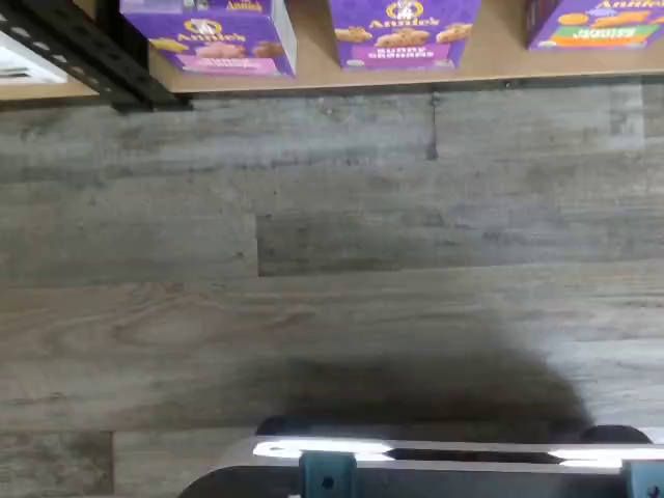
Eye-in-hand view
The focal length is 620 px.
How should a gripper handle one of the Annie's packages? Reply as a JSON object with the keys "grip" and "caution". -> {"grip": "hold it gently by two opposite sides", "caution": "avoid squeezing hard enough to crush the cardboard"}
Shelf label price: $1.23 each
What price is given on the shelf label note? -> $1.23 each
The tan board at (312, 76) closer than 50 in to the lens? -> yes
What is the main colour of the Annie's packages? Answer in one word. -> Purple
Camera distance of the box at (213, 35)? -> It's 24.4 in away.
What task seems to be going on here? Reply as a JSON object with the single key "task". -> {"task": "picking or stocking packaged snacks on a store-style shelf"}
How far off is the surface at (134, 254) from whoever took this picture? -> That's 33.1 in.
